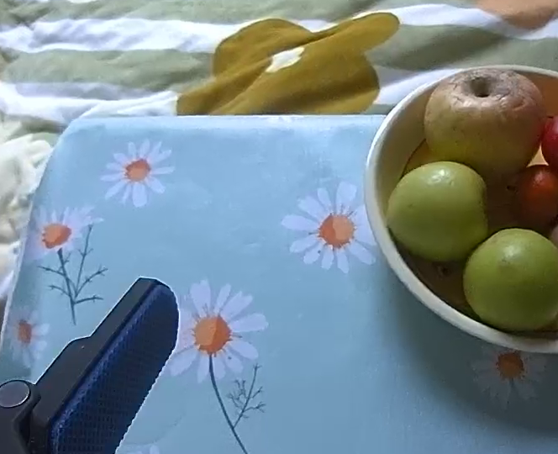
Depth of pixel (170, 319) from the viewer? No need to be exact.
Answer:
Around 116 mm.
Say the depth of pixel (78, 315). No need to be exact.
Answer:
Around 300 mm.
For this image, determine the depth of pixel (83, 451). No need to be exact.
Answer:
Around 79 mm.
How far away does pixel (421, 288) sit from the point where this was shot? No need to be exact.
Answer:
Around 244 mm.
